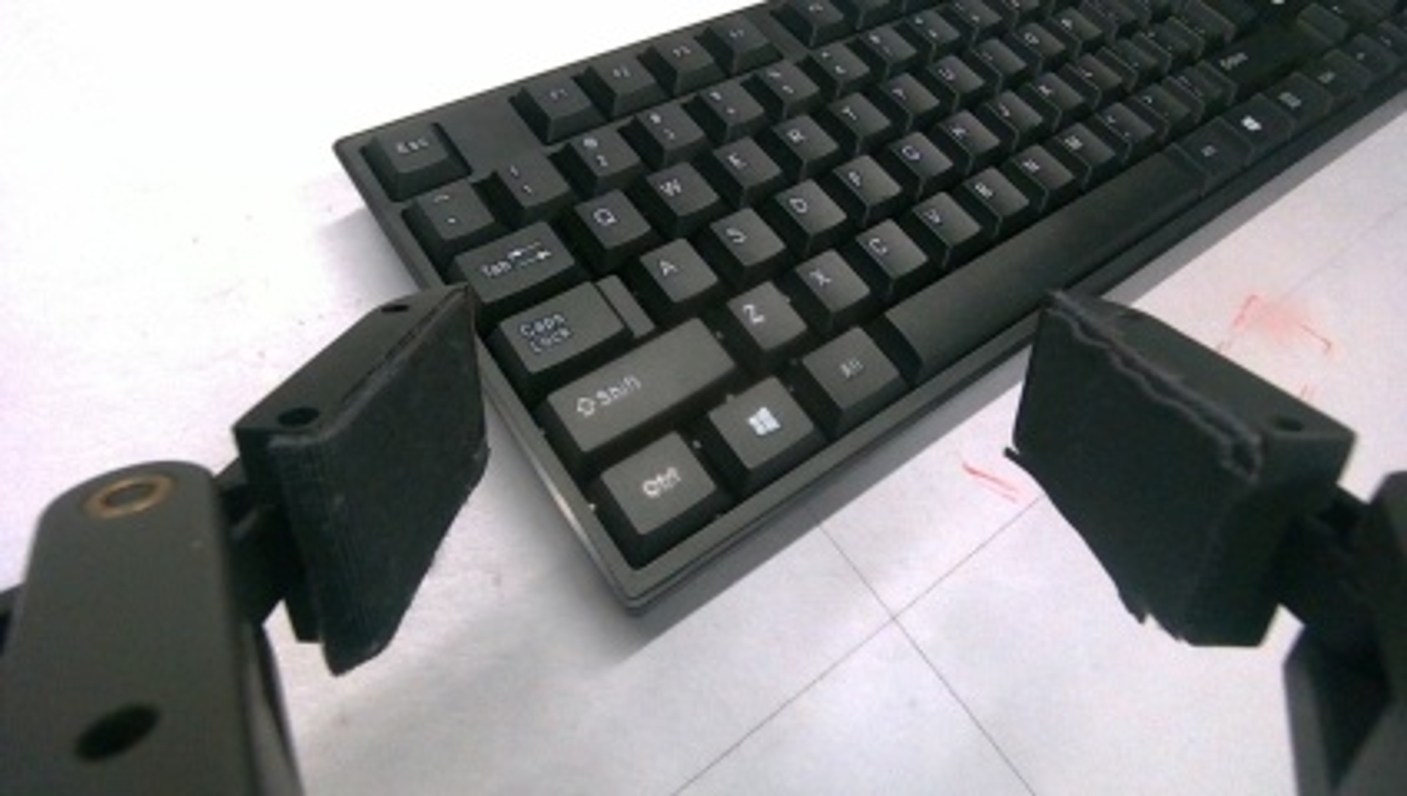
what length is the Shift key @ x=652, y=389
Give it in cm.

It's about 3.8cm long.

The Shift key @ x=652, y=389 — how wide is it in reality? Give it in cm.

Just about 1.7cm.

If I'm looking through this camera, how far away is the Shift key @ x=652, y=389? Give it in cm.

About 14.1cm.

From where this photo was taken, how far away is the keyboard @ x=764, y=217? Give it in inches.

Depth: 6.8in.

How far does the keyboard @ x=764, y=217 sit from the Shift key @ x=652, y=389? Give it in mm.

Looks like 57mm.

